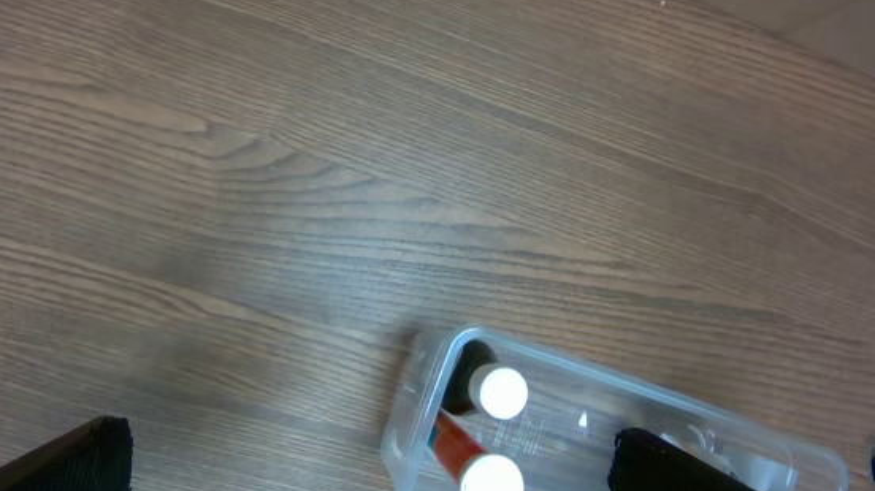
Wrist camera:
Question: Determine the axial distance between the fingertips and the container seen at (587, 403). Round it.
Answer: Roughly 11 inches ahead of the tips.

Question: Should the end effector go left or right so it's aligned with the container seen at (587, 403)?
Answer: Confirmed: right.

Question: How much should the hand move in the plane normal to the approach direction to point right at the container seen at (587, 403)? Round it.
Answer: Shift 7 inches to the right and 9 inches down.

